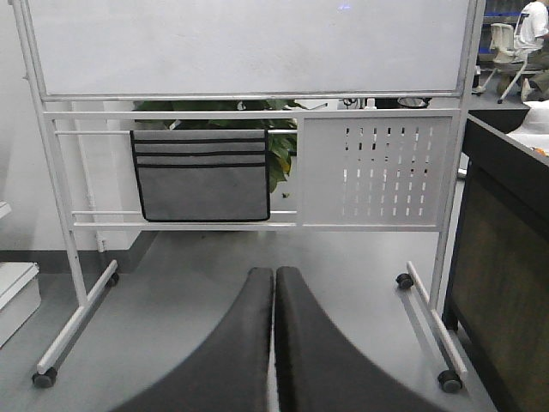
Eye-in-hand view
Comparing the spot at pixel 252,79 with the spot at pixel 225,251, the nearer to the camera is the spot at pixel 252,79.
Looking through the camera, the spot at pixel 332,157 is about 1.23 m away.
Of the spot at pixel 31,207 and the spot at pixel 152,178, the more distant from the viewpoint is the spot at pixel 31,207.
